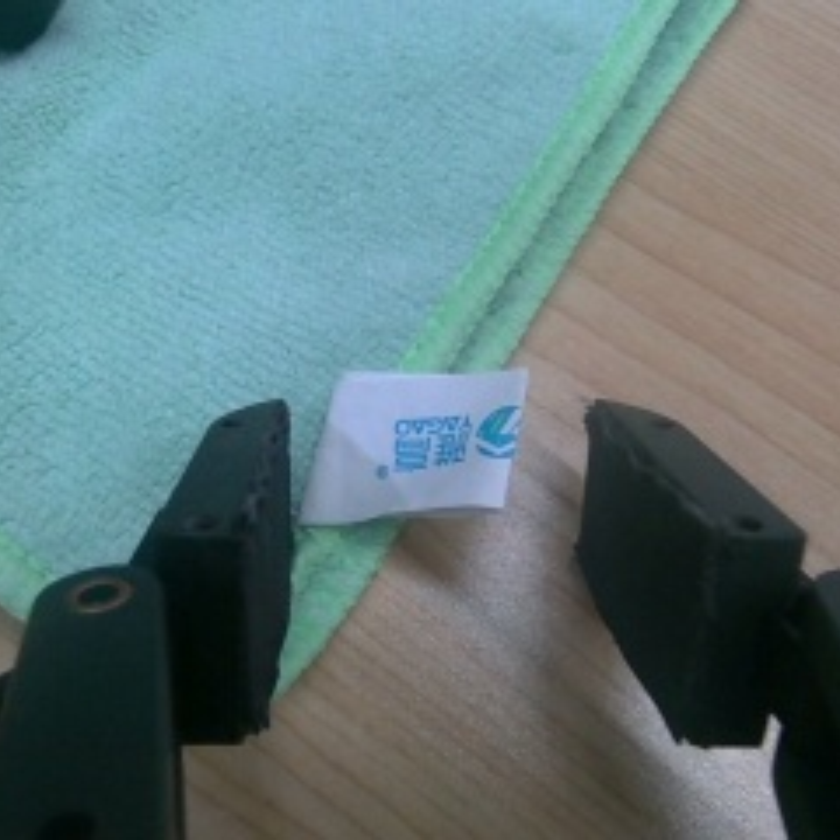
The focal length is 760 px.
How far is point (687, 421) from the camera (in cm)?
11.8
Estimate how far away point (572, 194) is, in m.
0.13
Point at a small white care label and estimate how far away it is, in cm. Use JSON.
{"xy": [418, 446], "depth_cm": 9.4}
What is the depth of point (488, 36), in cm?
14.5
